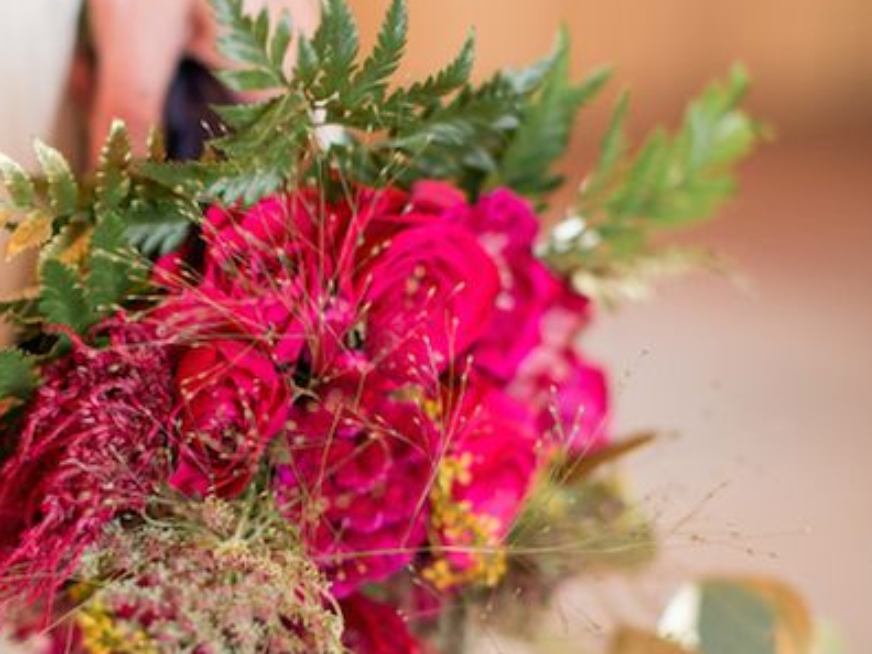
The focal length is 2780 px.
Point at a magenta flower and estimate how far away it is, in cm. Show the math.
Position in the image: (360, 481)
Edges: (351, 591), (362, 384)
Size in pixels = √((362 − 351)² + (591 − 384)²) = 207 px
Real size ≈ 6.5 cm
Distance = focal length × real size ÷ size in pixels = 2780 × 6.5 ÷ 207 = 87.3 cm
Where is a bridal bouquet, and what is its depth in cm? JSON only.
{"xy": [327, 456], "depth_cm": 86.7}
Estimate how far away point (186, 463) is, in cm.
85.0
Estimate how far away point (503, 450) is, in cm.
89.1
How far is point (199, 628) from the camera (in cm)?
84.8
